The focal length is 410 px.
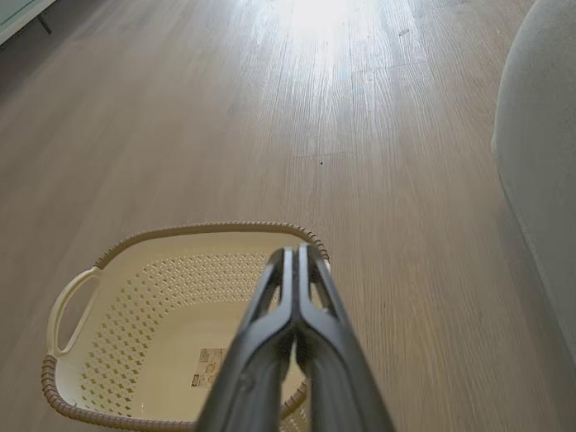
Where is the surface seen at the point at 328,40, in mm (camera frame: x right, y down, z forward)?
(111, -482, 1085)

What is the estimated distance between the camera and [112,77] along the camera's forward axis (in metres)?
1.241

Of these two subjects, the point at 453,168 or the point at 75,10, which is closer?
the point at 453,168

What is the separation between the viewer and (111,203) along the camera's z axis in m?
0.821

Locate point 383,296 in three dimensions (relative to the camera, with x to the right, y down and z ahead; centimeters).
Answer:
(12.9, 10.9, 55.9)

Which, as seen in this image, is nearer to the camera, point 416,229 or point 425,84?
point 416,229

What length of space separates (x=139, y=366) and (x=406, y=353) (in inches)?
13.16

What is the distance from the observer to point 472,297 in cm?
53.0

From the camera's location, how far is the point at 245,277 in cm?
51.5

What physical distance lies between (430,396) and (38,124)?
3.888 ft

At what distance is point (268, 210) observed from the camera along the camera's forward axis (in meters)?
0.715

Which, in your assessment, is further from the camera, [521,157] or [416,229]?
[416,229]

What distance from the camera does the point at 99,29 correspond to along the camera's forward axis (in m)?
1.589

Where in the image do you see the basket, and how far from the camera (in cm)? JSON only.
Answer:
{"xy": [78, 358], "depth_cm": 44.6}

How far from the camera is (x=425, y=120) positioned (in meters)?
0.781

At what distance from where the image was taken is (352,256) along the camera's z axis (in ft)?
2.013

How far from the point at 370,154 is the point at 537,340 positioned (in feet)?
1.321

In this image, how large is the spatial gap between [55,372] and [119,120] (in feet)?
2.545
